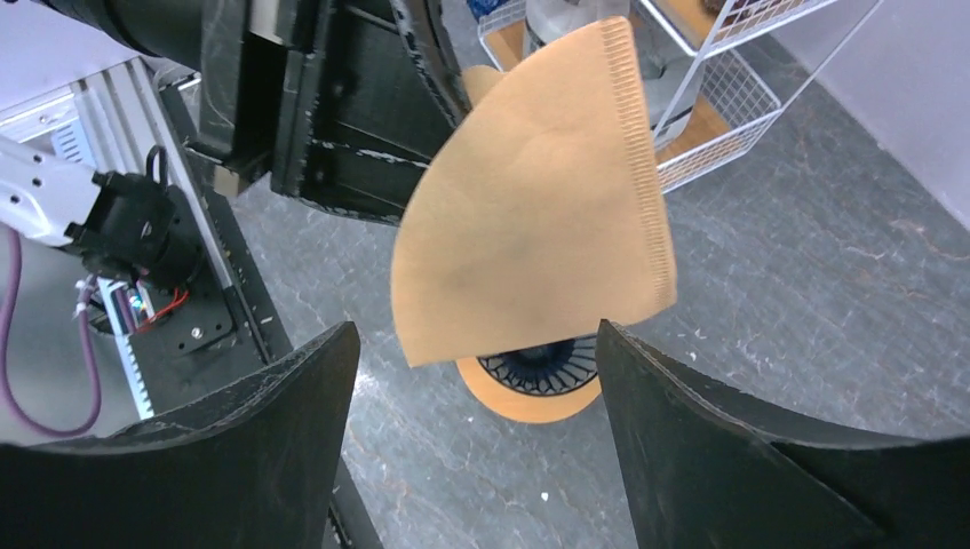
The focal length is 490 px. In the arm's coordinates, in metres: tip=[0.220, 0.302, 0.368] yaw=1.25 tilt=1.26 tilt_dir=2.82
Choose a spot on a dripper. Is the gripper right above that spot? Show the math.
Dripper: pixel (550, 368)
Spot straight below the gripper: (483, 428)
Gap right in the picture: about 0.048 m
Gap up in the picture: about 0.027 m
Picture right, in the arm's axes = (cos(yaw), sin(yaw)) = (cos(1.25), sin(1.25)) = (0.315, 0.949)
Picture up, in the arm's axes = (-sin(yaw), cos(yaw)) = (-0.949, 0.315)
Move = gap right * picture right + gap up * picture up = 0.048 * (0.315, 0.949) + 0.027 * (-0.949, 0.315) = (-0.011, 0.054) m
Goal = tip + move = (0.220, 0.302) + (-0.011, 0.054) = (0.209, 0.356) m
Length of the move = sqrt((-0.011)^2 + 0.054^2) = 0.055 m
Lined up (within 0.02 m)? 0.055 >= 0.02, so no
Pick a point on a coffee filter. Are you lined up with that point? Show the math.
Coffee filter: pixel (538, 219)
Spot straight below the gripper: (483, 428)
Gap right in the picture: about 0.022 m
Gap up in the picture: about 0.042 m
Picture right, in the arm's axes = (cos(yaw), sin(yaw)) = (cos(1.25), sin(1.25)) = (0.315, 0.949)
Picture up, in the arm's axes = (-sin(yaw), cos(yaw)) = (-0.949, 0.315)
Move = gap right * picture right + gap up * picture up = 0.022 * (0.315, 0.949) + 0.042 * (-0.949, 0.315) = (-0.033, 0.034) m
Goal = tip + move = (0.220, 0.302) + (-0.033, 0.034) = (0.187, 0.336) m
Length of the move = sqrt((-0.033)^2 + 0.034^2) = 0.047 m
Lined up (within 0.02 m)? 0.047 >= 0.02, so no
